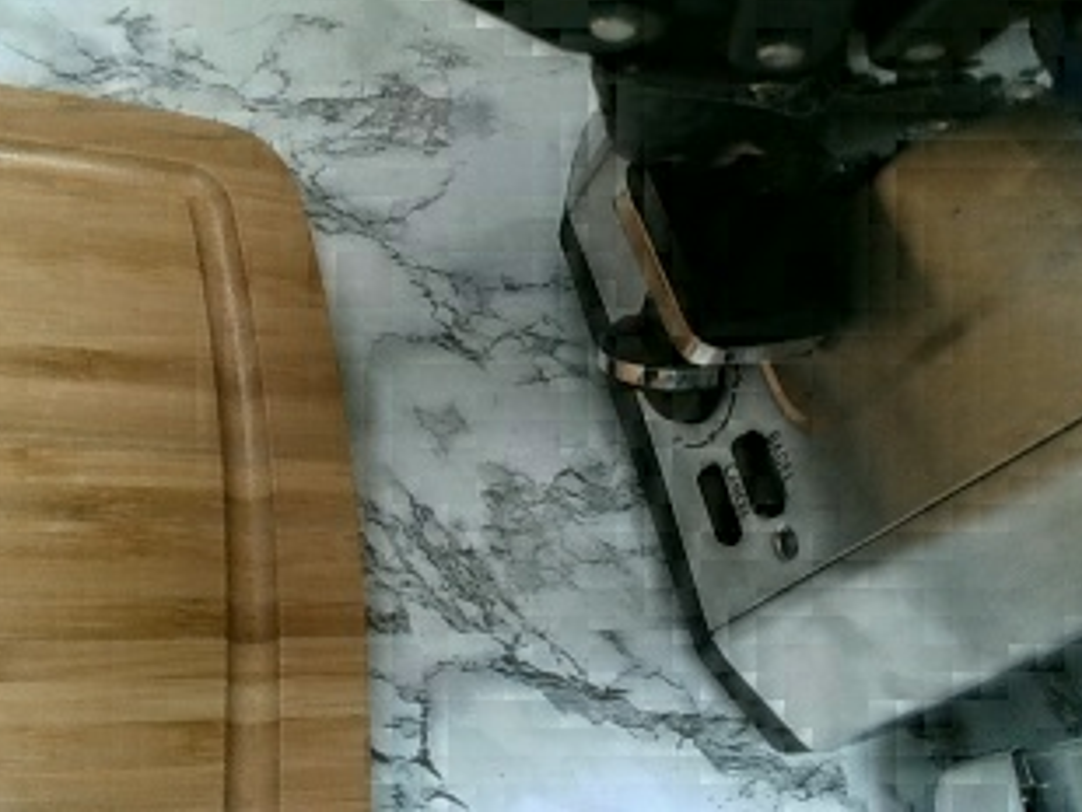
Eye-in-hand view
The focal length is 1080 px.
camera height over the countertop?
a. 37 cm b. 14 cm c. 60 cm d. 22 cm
d.

